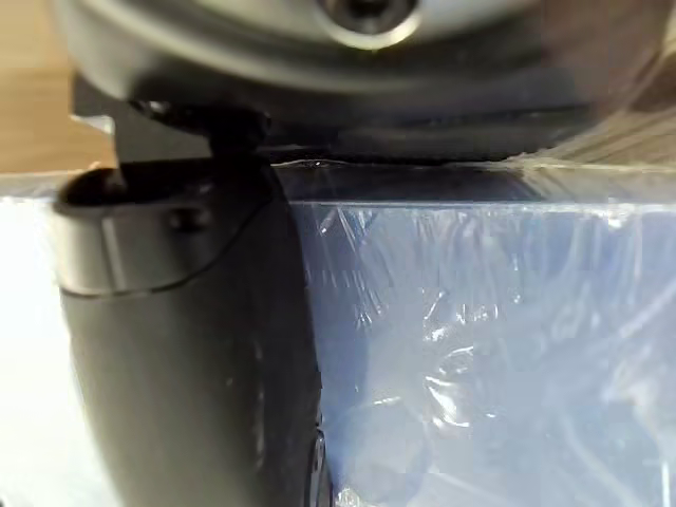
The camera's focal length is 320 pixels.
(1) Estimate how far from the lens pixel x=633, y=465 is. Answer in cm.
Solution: 14.9 cm.
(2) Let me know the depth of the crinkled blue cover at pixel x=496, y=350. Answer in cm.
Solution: 9.1 cm.
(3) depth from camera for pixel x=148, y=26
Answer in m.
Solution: 0.040 m.
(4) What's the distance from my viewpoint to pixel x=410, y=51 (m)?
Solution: 0.041 m.
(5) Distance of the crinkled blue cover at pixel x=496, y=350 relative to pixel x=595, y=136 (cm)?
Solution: 5.9 cm.
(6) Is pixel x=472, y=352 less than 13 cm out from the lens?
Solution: Yes.
